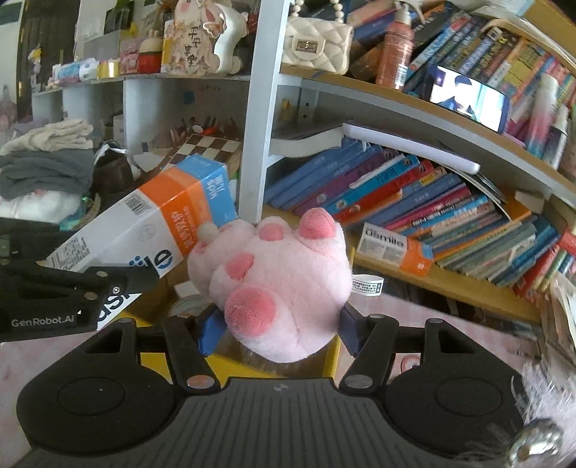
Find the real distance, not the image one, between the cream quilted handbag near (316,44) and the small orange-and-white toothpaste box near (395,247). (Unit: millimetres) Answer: 363 millimetres.
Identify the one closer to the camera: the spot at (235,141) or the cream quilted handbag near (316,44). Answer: The cream quilted handbag near (316,44).
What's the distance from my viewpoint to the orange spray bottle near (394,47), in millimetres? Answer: 290 millimetres.
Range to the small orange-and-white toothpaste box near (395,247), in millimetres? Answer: 448 millimetres.
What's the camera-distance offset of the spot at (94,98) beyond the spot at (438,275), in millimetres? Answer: 267 millimetres.
